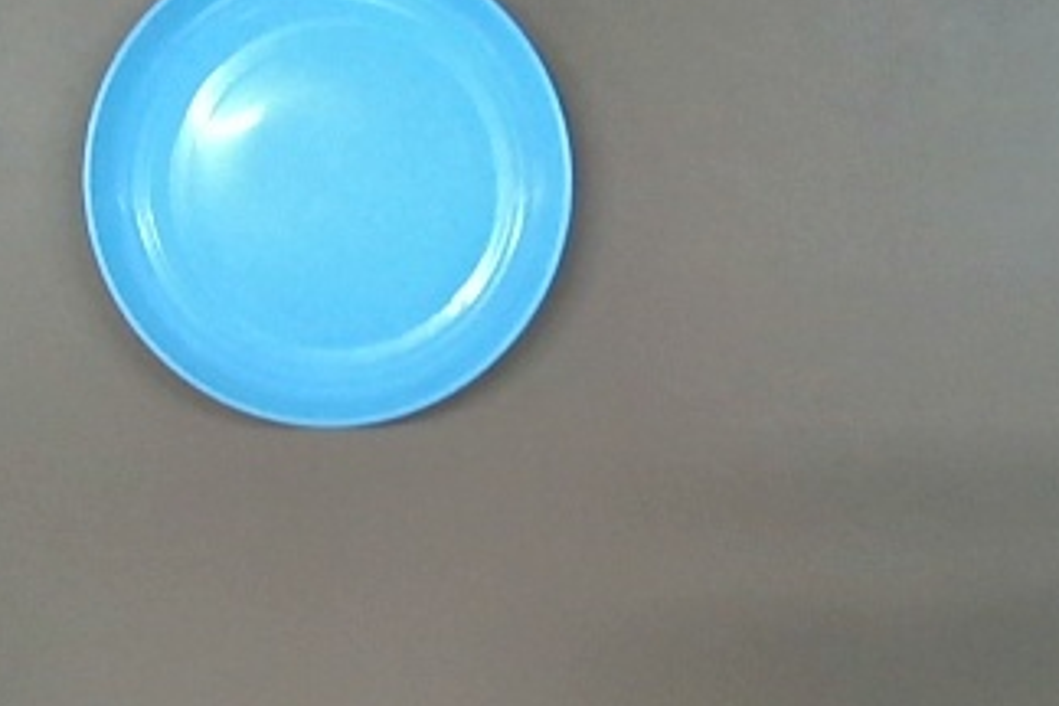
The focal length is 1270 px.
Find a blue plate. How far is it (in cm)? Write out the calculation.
Position in the image: (331, 181)
Edge pixels: (83, 181), (573, 181)
Size in pixels = 573 − 83 = 490 px
Real size ≈ 20.2 cm
Distance = focal length × real size / size in pixels = 1270 × 20.2 / 490 = 52.4 cm
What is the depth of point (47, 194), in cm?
54.0
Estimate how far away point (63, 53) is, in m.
0.53
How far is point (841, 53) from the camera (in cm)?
52.7
